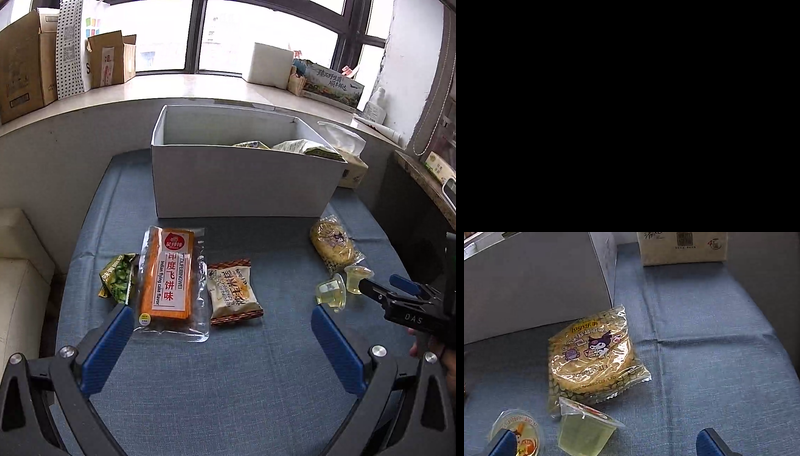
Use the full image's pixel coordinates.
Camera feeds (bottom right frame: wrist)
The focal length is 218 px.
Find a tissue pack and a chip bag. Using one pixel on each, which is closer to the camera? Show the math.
Tissue pack: at (681, 234), depth ≈ 24.7 cm
Chip bag: at (590, 359), depth ≈ 17.9 cm
Compare the depths: 17.9 < 24.7
Answer: chip bag
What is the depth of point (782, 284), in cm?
38.4
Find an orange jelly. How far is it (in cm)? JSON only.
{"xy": [522, 442], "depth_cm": 14.3}
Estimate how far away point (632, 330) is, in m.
0.217
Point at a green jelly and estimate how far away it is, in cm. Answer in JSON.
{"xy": [585, 430], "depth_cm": 12.9}
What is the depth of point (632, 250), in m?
0.357
